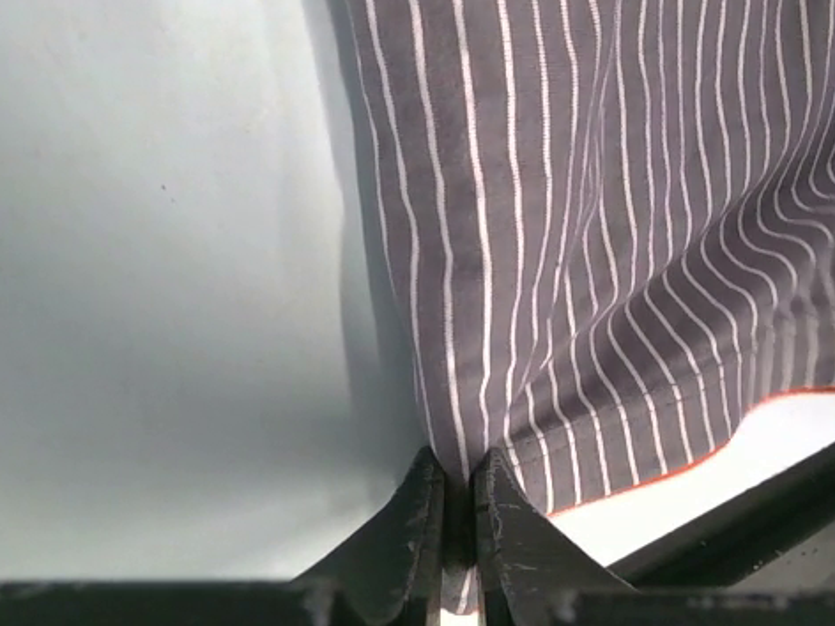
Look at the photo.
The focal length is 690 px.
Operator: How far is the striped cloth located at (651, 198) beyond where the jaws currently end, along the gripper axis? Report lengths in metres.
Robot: 0.046
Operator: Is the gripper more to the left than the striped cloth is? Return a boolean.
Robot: true
